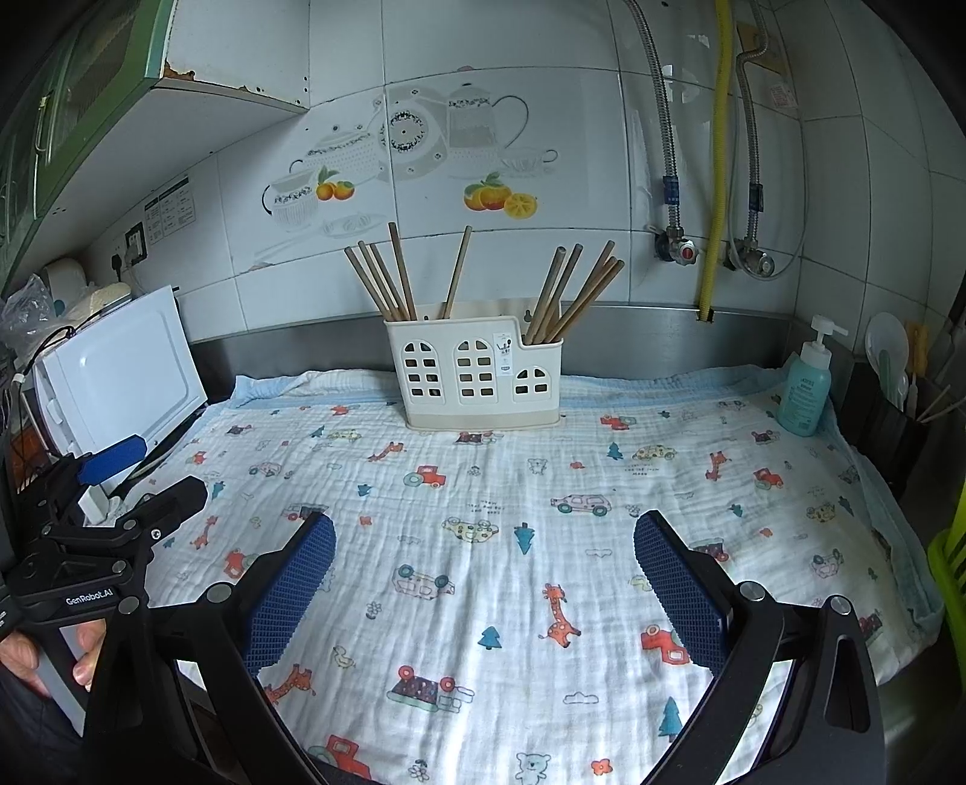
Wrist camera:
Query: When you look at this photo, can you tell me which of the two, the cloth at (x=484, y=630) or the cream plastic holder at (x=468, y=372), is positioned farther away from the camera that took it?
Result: cream plastic holder
